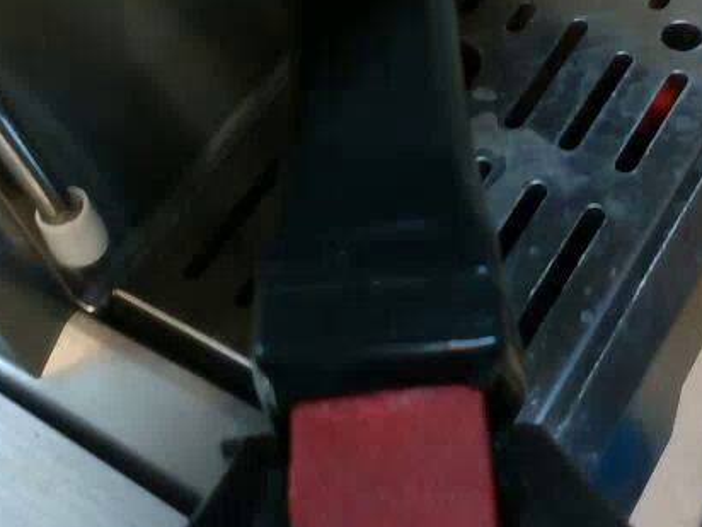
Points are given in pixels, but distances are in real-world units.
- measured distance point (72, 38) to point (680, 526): 7.5 in
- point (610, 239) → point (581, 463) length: 2.2 in
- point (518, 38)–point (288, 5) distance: 6.5 in
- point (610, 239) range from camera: 9.8 in
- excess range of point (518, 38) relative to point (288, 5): 6.0 in
